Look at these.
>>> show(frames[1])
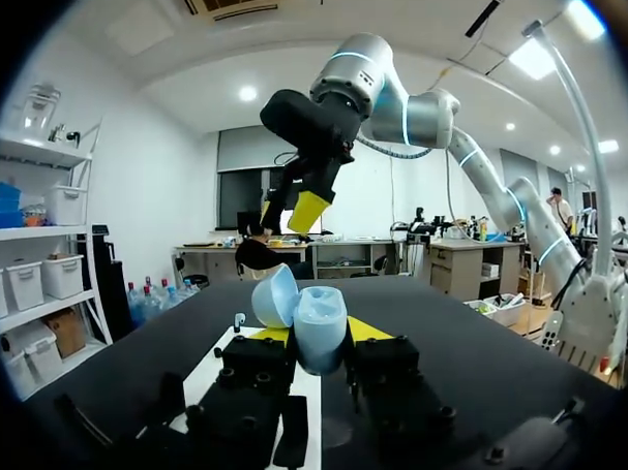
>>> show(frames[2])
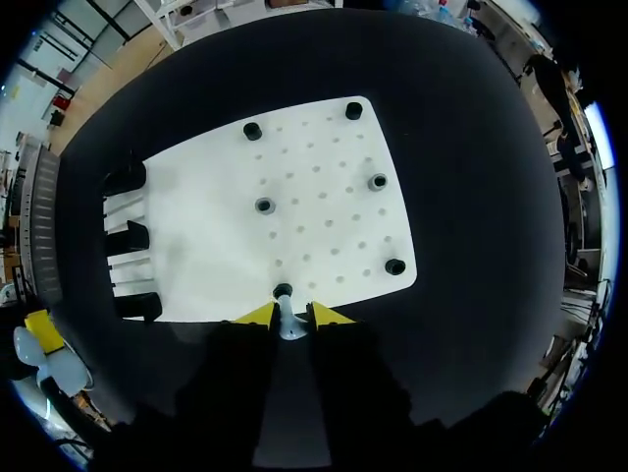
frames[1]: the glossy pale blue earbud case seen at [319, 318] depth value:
0.10 meters
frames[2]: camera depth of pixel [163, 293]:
0.15 meters
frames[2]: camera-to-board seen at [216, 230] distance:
0.15 meters
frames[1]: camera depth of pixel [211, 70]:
1.48 meters
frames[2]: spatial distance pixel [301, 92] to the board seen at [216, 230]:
0.14 meters
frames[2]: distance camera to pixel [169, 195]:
0.15 meters
